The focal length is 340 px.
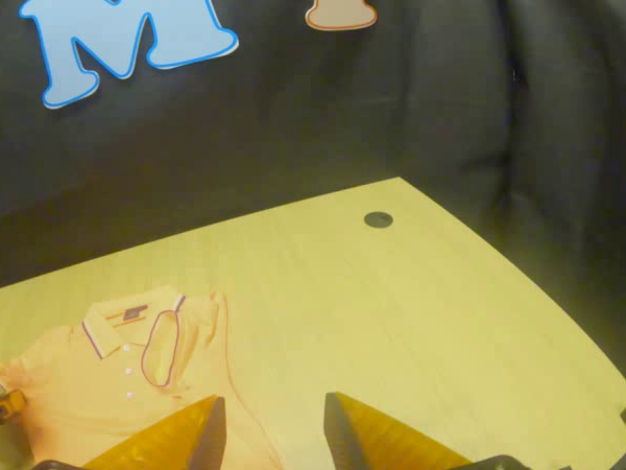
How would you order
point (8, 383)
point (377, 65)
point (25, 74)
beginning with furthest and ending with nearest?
point (377, 65)
point (25, 74)
point (8, 383)

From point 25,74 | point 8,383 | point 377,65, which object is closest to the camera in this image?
point 8,383

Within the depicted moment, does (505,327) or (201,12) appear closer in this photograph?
(505,327)

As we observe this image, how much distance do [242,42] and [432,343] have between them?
24.21 inches

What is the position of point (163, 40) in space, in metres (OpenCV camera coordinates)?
(-0.238, -0.387, 0.441)

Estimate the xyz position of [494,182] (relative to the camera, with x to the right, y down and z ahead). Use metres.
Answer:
(0.427, -0.145, 0.698)

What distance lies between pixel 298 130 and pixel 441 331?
48.9 centimetres

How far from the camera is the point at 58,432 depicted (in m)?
0.26

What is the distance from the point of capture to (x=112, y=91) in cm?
46.1

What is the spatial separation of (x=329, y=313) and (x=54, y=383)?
42.1 centimetres

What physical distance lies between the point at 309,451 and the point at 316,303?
23.7 cm

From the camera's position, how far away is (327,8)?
1.677ft

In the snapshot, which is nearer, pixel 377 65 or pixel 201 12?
pixel 201 12

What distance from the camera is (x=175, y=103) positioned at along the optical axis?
0.52 m

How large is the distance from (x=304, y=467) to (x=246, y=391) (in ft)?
0.41

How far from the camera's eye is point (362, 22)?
54.9 cm

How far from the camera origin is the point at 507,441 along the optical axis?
0.790ft

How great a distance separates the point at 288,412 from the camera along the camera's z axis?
31.4cm

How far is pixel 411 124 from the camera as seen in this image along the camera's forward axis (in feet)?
2.29

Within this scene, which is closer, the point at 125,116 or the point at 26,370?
the point at 26,370

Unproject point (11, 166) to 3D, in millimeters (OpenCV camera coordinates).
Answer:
(-573, -170, 442)

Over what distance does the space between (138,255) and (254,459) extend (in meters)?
0.52

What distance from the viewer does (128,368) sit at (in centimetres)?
36.6
